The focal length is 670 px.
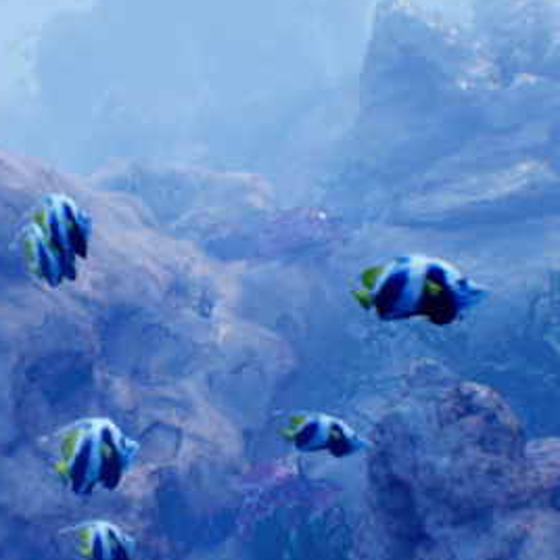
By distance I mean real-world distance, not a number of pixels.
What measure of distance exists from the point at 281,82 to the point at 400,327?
65.5 ft

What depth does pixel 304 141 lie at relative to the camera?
24392 mm

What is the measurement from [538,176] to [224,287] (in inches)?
218

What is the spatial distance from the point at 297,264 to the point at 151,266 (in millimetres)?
2612

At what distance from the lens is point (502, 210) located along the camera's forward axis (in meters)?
12.1

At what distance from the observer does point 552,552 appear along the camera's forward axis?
597cm

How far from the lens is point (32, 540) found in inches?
304

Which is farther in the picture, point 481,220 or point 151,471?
point 481,220

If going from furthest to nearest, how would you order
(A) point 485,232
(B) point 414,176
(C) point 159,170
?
1. (C) point 159,170
2. (B) point 414,176
3. (A) point 485,232

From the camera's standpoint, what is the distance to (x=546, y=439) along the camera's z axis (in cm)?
838

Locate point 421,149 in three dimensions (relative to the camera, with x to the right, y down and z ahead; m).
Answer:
(2.79, -2.60, 15.01)

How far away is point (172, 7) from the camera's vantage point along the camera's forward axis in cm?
2981

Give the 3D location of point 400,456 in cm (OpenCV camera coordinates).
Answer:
(107, 166, 626)

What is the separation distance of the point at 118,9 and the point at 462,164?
817 inches

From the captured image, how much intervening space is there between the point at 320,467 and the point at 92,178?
9530 millimetres

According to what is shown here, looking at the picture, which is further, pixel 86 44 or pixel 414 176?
pixel 86 44

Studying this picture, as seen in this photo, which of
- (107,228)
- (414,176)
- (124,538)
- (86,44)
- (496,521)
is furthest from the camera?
(86,44)

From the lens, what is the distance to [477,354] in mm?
9532

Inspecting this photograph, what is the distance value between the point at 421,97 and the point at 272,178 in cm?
934

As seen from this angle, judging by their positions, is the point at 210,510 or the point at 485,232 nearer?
the point at 210,510

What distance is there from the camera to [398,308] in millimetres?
3101

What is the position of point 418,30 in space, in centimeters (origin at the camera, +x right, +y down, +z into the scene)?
(265, -494, 1490)

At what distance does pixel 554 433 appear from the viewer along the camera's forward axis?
9.12 m
